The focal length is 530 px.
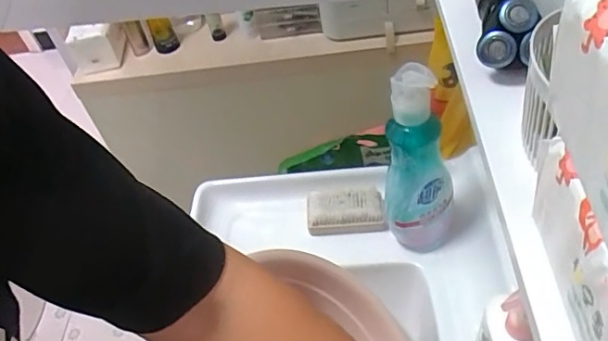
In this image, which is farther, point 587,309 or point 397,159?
point 397,159

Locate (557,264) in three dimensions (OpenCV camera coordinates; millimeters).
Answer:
(144, 54, 302)

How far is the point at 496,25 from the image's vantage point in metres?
0.436

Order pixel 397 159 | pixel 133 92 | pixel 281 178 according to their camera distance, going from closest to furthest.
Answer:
pixel 397 159 → pixel 281 178 → pixel 133 92

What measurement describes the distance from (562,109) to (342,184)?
55.7 cm

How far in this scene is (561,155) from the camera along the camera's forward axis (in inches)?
11.20

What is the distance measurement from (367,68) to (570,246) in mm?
800

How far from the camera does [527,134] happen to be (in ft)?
1.229

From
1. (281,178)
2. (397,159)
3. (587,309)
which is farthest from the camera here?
(281,178)

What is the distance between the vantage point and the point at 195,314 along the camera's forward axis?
1.146ft

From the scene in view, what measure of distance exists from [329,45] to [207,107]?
0.272 m

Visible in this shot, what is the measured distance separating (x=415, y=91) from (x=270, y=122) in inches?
18.84

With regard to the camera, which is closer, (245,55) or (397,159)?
(397,159)

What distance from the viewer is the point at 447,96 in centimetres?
84.2

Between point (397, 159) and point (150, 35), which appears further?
point (150, 35)

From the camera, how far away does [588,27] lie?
8.62 inches

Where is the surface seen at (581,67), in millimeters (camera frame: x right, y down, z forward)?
(122, -45, 232)

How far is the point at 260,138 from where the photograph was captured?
104.5cm

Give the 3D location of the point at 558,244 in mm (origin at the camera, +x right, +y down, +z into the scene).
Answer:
(143, 42, 298)

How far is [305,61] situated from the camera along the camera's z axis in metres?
1.057

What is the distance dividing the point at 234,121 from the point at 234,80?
8.4cm

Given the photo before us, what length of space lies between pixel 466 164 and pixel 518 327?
31.0 centimetres

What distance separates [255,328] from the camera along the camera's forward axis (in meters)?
0.352
